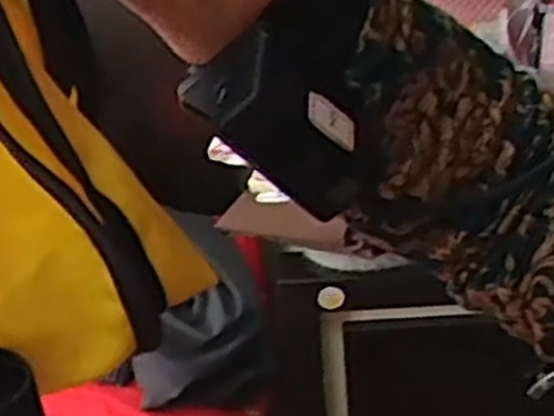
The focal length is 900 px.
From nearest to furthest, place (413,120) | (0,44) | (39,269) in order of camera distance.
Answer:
1. (0,44)
2. (39,269)
3. (413,120)

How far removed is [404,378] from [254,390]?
0.181m

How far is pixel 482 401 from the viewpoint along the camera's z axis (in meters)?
0.969

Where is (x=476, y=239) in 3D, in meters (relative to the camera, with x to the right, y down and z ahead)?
(0.079, 0.012, 0.353)

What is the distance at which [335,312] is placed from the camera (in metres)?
0.922

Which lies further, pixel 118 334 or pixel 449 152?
pixel 449 152

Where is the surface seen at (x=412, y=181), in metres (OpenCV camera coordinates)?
(0.050, -0.010, 0.333)

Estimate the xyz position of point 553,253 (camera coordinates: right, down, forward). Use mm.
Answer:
(104, 17, 333)

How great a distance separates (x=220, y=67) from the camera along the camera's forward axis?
0.262 m

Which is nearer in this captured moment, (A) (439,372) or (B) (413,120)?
(B) (413,120)

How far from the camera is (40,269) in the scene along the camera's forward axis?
0.867 feet

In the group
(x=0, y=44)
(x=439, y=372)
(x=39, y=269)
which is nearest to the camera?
(x=0, y=44)

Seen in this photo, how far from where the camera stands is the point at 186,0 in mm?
279

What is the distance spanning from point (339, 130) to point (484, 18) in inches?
36.71

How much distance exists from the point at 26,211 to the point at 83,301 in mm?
33

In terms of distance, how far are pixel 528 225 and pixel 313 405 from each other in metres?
0.758

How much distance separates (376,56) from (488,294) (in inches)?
4.57

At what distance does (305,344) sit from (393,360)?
10.5 centimetres

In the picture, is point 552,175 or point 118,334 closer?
point 118,334

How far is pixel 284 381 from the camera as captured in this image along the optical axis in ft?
3.388

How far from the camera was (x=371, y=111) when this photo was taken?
1.020 feet

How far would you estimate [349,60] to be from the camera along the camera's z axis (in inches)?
11.68

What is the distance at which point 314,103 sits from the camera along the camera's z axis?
27.2 centimetres
